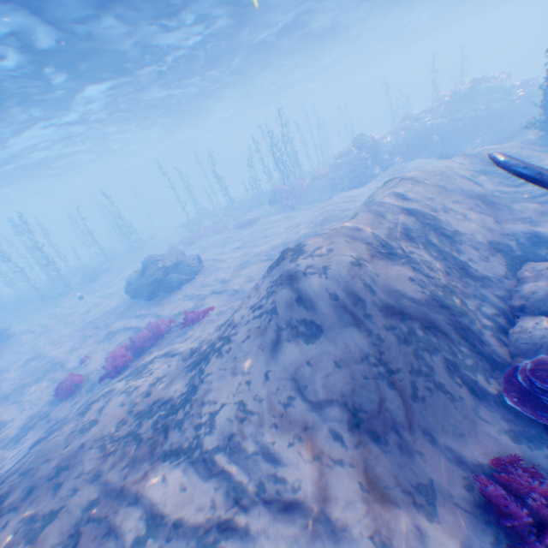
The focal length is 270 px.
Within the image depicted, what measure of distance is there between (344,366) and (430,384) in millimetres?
1384

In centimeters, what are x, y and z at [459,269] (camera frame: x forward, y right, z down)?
(616, 417, -11)

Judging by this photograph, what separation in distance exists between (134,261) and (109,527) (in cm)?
2895

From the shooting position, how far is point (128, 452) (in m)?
4.82

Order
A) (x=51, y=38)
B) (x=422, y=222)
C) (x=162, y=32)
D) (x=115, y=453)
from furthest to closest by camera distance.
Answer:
(x=162, y=32) > (x=51, y=38) > (x=422, y=222) > (x=115, y=453)

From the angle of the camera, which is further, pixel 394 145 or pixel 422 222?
pixel 394 145

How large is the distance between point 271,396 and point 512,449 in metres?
3.69

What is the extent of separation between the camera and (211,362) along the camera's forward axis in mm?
5516

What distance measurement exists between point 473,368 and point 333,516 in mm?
3366

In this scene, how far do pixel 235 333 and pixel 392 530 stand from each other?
3715 millimetres

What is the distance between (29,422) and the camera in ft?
32.2

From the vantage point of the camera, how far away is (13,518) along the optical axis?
166 inches

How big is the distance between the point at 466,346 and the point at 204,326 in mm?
7494

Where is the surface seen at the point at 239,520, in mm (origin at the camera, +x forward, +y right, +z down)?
(3484, -441, 3130)

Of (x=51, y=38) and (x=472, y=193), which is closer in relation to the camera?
(x=472, y=193)

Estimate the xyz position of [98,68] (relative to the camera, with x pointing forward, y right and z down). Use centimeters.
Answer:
(1577, -1008, -1185)

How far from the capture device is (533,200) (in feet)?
27.3

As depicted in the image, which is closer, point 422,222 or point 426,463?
point 426,463

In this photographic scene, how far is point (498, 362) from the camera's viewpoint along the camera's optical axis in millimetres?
5023

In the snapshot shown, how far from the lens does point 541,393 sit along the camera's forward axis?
4223mm

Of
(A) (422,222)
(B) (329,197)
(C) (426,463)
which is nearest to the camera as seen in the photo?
(C) (426,463)

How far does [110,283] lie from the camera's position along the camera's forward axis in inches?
952

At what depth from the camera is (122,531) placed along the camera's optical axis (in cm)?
362
